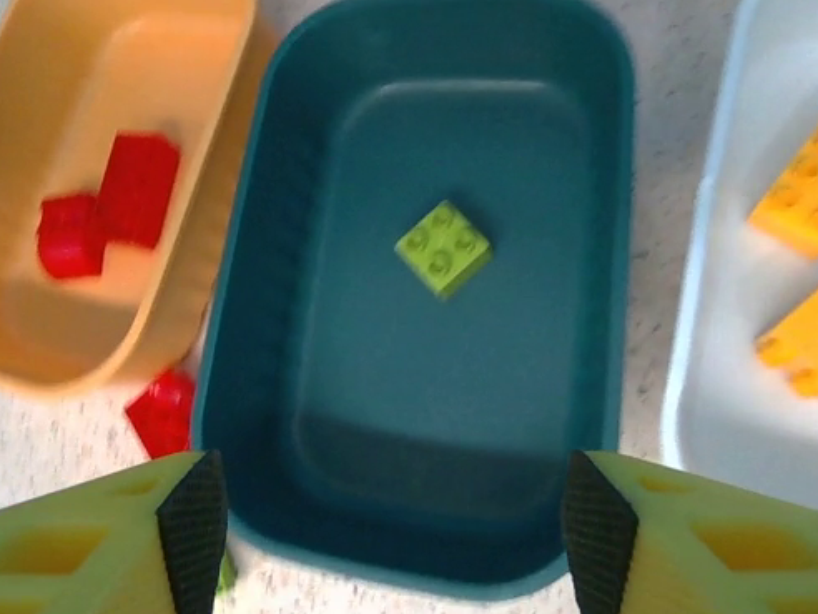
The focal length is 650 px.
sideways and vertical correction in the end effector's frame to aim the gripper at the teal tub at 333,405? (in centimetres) left 2.6, then down 13.7
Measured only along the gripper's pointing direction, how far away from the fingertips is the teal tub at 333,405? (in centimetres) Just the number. 17.8
